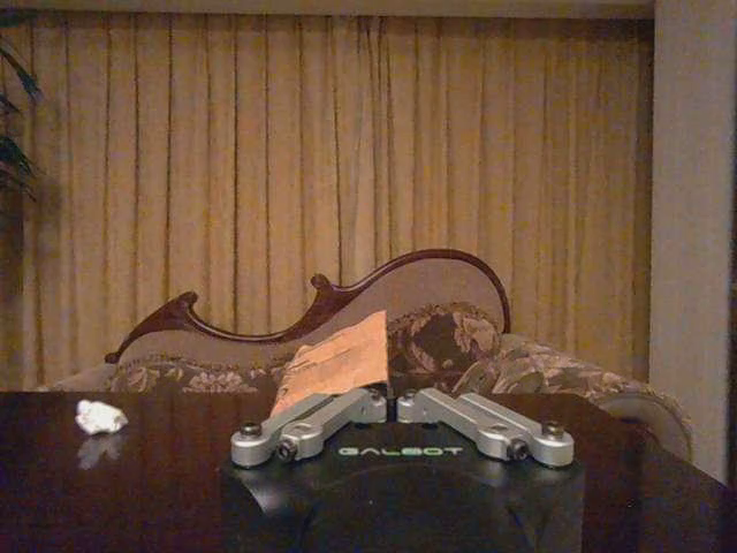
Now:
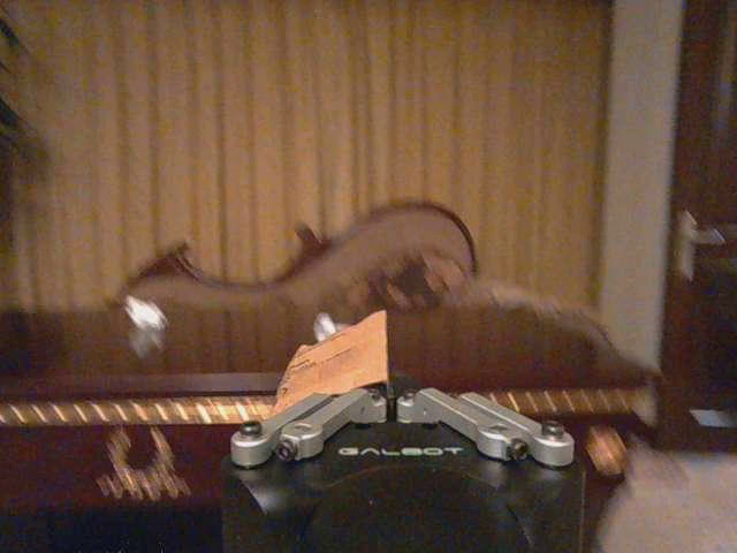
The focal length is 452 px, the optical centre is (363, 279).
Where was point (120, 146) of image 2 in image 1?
[131, 188]
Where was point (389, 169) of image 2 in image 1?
[412, 211]
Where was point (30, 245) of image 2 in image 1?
[35, 290]
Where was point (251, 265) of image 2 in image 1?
[263, 317]
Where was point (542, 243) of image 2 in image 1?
[579, 289]
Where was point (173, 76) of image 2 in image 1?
[187, 116]
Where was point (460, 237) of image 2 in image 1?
[490, 287]
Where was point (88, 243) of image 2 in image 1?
[94, 288]
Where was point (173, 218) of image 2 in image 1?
[183, 262]
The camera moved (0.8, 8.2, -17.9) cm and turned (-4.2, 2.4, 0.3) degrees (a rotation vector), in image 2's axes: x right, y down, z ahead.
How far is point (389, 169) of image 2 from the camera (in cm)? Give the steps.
Match in image 1: (412, 211)
Lens distortion: small
Corrected for the turn = (412, 211) rotated by (4.2, -2.4, -0.3) degrees = (393, 177)
Parallax in y = 177 - 169 = 8 px, too small to triangulate
Estimated depth ~ 255.5 cm
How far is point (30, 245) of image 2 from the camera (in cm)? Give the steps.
Match in image 1: (35, 290)
Lens distortion: small
Corrected for the turn = (35, 290) rotated by (4.2, -2.4, -0.3) degrees = (5, 258)
Parallax in x = 5 - 30 = -25 px
Pixels from centre = 5 - 363 = -358 px
Depth = (focal length * move right - pixels from centre * move ahead) / parallax = (452 * 0.8 - (-358) * (-17.9)) / (-25) = (361.6 - 6408.2) / (-25) = -6046.6 / (-25) = 241.9 cm
